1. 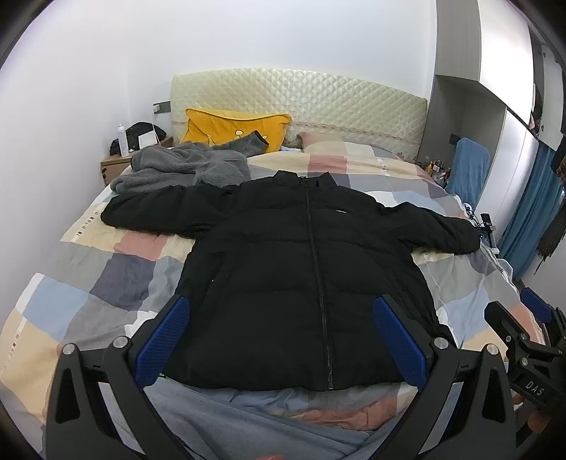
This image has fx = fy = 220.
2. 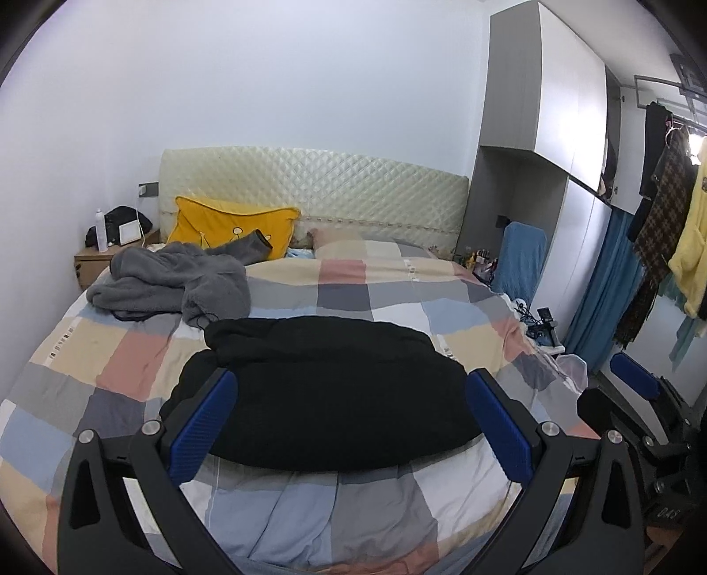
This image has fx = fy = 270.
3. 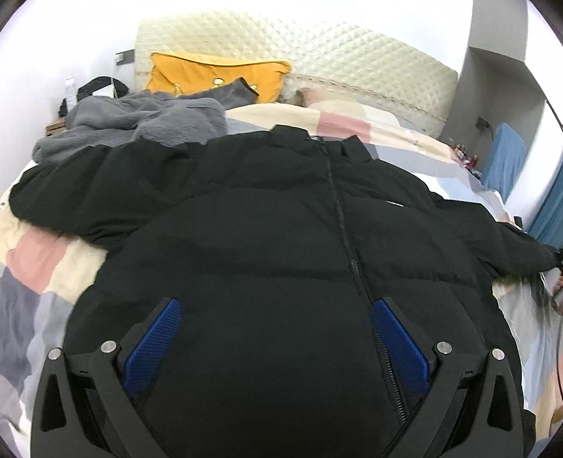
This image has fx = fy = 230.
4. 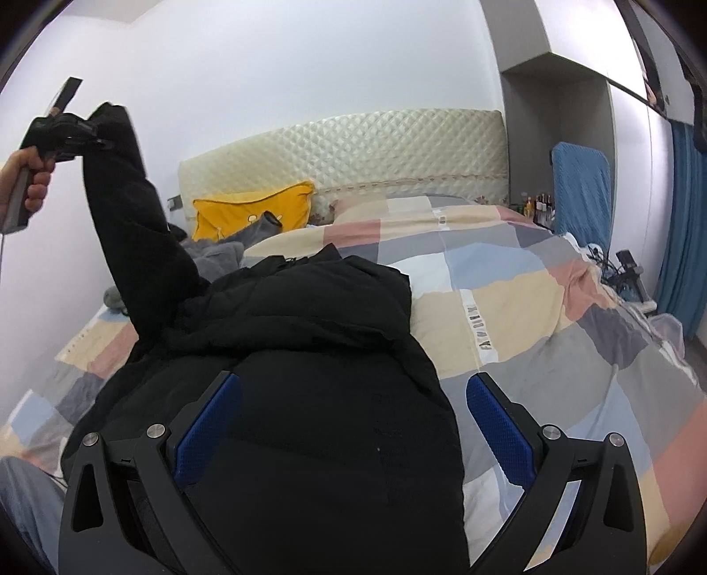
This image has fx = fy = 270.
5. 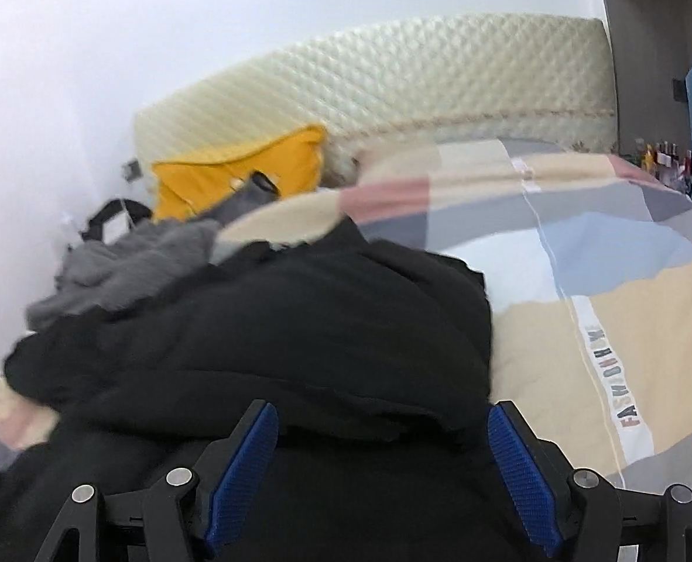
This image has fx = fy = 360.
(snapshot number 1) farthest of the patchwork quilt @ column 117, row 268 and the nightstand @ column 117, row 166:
The nightstand
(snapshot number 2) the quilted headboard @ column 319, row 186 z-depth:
130.7 cm
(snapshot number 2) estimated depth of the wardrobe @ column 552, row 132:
90.0 cm
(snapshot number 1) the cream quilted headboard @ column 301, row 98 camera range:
114.5 cm
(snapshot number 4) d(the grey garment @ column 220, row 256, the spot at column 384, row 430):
69.9 cm
